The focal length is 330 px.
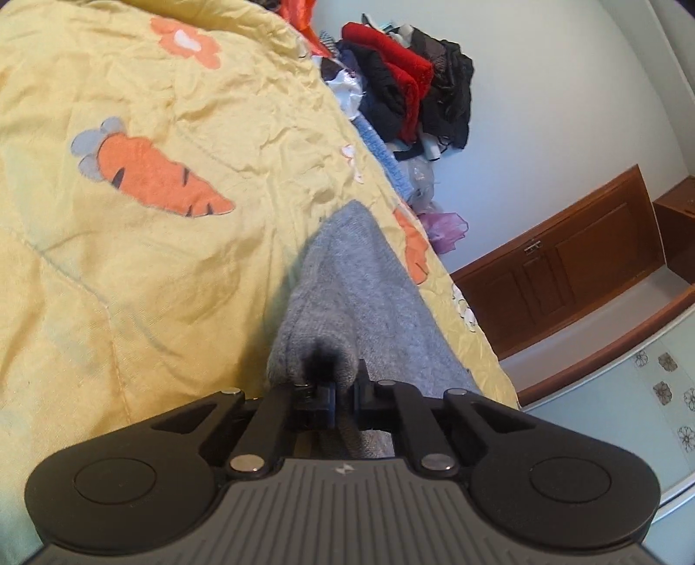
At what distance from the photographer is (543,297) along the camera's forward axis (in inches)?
85.82

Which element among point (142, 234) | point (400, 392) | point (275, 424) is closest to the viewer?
point (275, 424)

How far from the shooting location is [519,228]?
6.786 ft

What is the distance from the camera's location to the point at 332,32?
1.79m

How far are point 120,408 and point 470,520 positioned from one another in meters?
0.10

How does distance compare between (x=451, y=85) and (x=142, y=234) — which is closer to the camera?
(x=142, y=234)

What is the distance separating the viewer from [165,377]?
101mm

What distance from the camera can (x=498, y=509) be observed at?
0.04m

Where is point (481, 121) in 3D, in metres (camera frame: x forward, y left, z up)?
(1.829, -0.925, 1.121)

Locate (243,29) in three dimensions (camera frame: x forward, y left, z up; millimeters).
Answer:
(302, 128, 331)

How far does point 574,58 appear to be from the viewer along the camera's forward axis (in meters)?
1.39

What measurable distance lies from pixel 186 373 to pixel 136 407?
0.085 ft

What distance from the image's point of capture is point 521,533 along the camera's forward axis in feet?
0.12

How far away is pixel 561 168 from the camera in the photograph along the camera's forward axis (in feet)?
5.87

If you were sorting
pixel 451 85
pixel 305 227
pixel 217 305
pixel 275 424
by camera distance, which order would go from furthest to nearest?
pixel 451 85 → pixel 305 227 → pixel 217 305 → pixel 275 424

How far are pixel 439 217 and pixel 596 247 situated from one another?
1.32 m

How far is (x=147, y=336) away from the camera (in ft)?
0.33

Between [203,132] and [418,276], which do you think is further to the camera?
[418,276]

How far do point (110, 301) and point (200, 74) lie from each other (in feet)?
0.72

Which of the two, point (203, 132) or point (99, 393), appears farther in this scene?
point (203, 132)

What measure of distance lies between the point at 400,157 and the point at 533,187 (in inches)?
41.66

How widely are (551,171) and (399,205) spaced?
197.4cm

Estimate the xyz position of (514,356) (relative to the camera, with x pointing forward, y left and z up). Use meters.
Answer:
(2.453, -1.451, -0.572)
